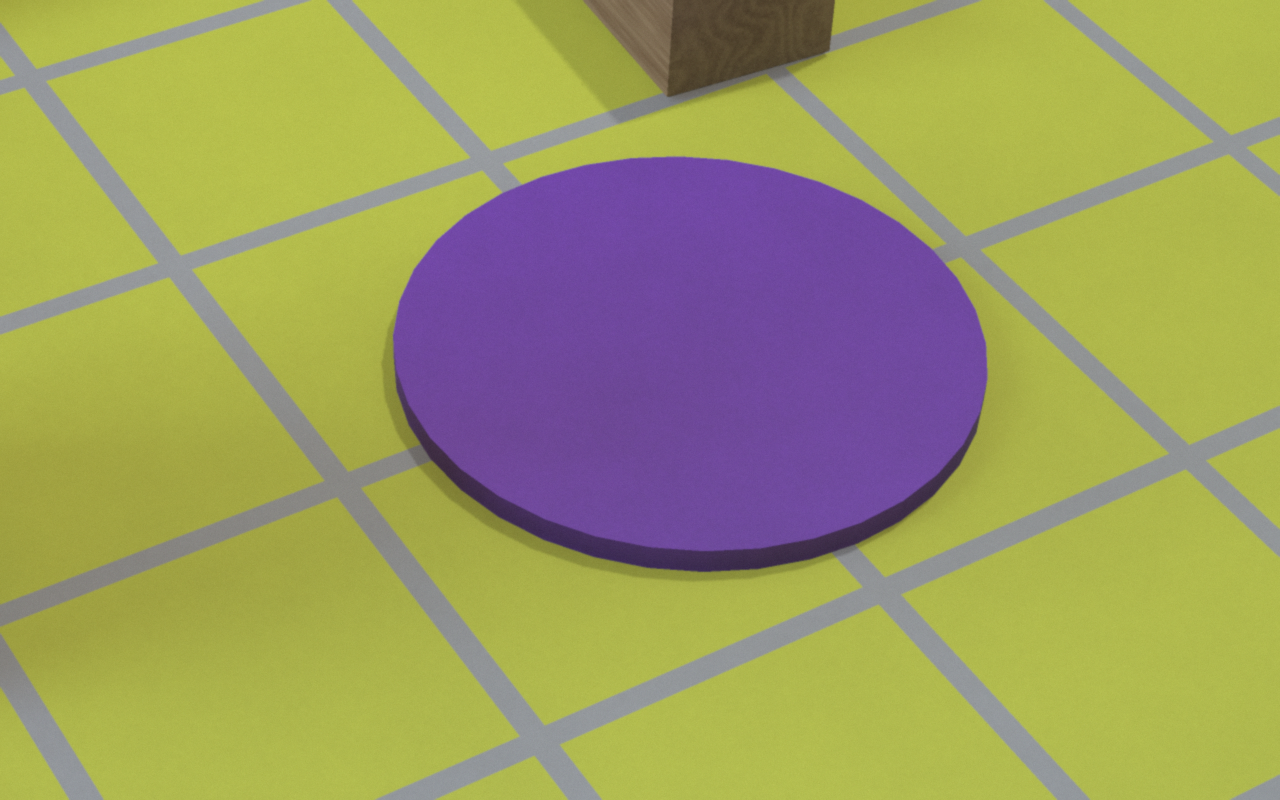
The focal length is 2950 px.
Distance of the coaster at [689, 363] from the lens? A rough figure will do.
~42 centimetres.

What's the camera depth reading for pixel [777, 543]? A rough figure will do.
~39 centimetres.

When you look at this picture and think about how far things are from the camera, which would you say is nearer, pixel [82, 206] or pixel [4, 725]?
Pixel [4, 725].

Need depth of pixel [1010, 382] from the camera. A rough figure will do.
~43 centimetres.

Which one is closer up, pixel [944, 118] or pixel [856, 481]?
Pixel [856, 481].

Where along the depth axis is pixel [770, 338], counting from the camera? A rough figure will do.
~42 centimetres.

